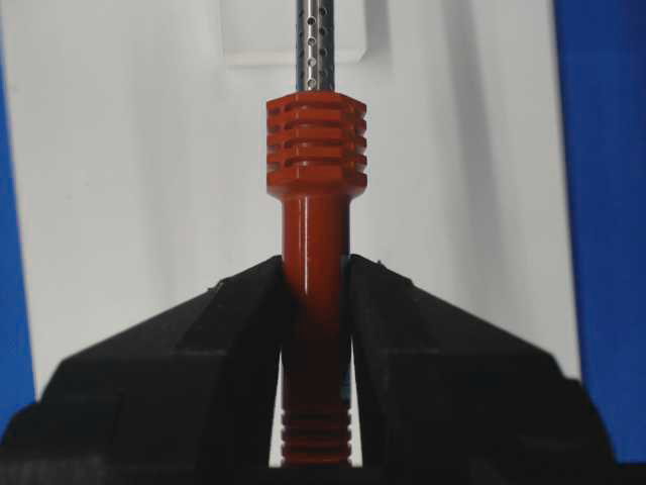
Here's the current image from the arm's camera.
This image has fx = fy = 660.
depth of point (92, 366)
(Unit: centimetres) 7.8 centimetres or so.
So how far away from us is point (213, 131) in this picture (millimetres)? I'd say 259 millimetres.
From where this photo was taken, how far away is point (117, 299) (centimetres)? About 25.4 centimetres from the camera.
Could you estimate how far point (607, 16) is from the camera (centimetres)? Close to 28.8 centimetres.
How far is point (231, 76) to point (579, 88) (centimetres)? I'd say 15.1 centimetres.
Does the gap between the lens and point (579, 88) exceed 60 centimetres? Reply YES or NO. NO.
